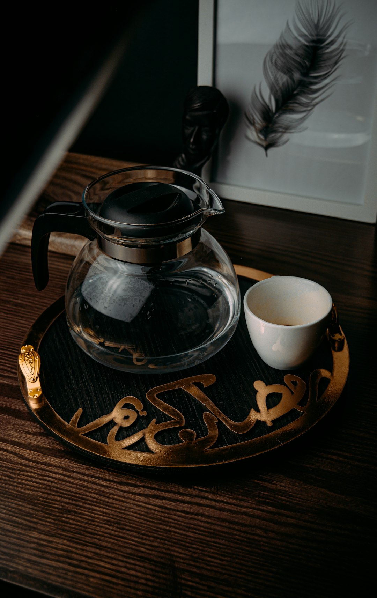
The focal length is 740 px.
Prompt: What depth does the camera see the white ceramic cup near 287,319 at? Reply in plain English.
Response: Around 71.1 centimetres.

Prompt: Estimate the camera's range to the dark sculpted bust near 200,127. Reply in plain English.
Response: Estimated at 93.7 centimetres.

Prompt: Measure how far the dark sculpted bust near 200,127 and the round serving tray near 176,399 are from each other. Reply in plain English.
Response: About 41.5 centimetres apart.

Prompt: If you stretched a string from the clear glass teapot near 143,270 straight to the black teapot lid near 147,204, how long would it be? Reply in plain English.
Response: Around 6.5 centimetres, point to point.

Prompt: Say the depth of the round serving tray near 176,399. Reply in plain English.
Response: Close to 66.0 centimetres.

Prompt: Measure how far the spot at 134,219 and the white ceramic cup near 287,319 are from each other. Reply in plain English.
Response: ~18.8 centimetres

